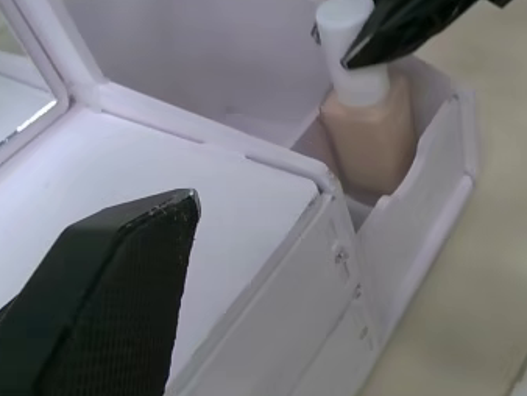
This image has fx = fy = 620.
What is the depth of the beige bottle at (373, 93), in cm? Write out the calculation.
Actual size ≈ 4.1 cm
Edges: (324, 100), (409, 88)
Size in pixels = √((409 − 324)² + (100 − 88)²) = 86 px
Depth = focal length × actual size ÷ size in pixels = 620 × 4.1 ÷ 86 = 29.6 cm
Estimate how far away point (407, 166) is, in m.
0.310
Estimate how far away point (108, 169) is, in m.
0.228
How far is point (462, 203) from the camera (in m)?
0.331
